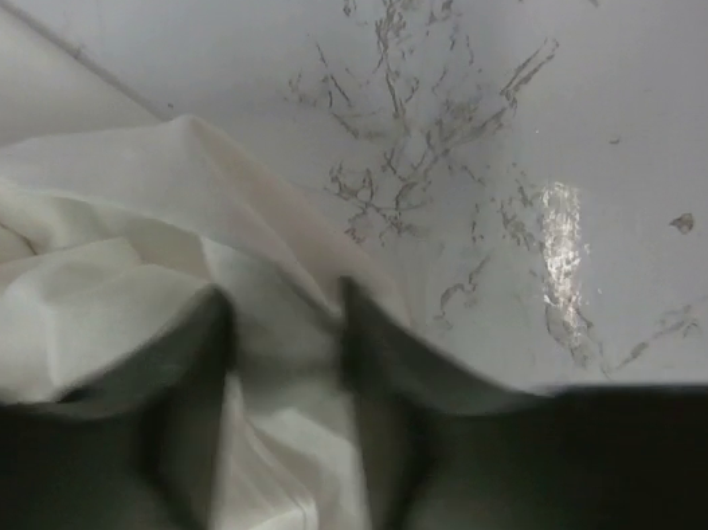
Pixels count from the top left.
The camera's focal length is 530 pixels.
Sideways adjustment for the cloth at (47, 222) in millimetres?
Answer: Maybe 81 mm to the left.
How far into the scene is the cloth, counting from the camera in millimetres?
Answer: Roughly 176 mm from the viewpoint.
